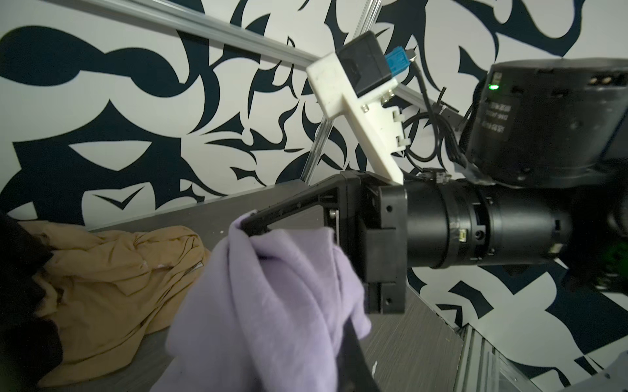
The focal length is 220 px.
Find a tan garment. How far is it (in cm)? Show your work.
Pixel: (116, 279)
Edge pixels: (114, 230), (129, 363)
Size in pixels = √((129 - 114)² + (363 - 230)²) = 134 px
Actual size ≈ 23.1 cm
Depth = focal length × actual size / size in pixels = 220 × 23.1 / 134 = 37.9 cm
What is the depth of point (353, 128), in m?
0.14
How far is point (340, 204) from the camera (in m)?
0.13
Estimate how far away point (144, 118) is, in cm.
45.1
